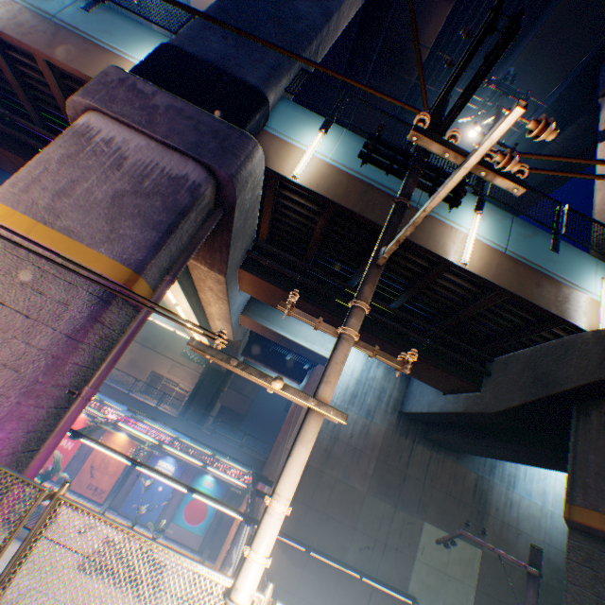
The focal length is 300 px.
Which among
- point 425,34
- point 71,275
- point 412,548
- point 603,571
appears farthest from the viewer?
point 425,34

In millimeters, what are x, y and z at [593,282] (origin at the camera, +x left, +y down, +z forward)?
(-8333, -583, 8672)

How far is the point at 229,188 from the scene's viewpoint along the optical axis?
274 inches

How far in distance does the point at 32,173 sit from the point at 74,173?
0.73 m

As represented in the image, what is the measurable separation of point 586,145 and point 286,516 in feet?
78.7

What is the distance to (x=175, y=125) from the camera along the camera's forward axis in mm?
6844

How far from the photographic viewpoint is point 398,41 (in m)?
16.7

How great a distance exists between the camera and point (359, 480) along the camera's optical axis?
551 inches

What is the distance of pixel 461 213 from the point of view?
8.63m

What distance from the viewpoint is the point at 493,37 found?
52.8 ft

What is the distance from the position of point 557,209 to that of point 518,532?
49.4ft

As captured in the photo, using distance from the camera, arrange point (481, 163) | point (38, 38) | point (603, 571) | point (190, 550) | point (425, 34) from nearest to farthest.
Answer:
1. point (481, 163)
2. point (603, 571)
3. point (38, 38)
4. point (425, 34)
5. point (190, 550)

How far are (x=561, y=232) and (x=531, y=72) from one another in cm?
1244

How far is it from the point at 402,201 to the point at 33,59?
11.6m

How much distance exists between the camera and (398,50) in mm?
17094

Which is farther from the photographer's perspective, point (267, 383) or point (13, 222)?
point (13, 222)

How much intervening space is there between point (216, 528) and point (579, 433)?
2235 cm

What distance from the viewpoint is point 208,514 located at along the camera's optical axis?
22250mm

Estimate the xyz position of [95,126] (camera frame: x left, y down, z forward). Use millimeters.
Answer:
(4491, -3816, 6547)

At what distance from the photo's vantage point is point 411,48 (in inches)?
660

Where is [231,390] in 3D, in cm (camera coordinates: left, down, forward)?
(1060, 1312, 4491)

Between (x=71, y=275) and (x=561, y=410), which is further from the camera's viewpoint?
(x=561, y=410)

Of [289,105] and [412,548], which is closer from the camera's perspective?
[289,105]
